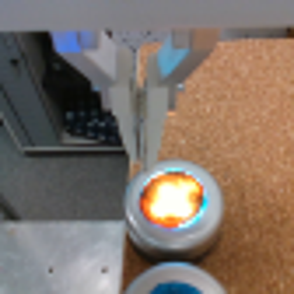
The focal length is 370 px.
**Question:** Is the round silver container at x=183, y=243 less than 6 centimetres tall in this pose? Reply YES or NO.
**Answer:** YES

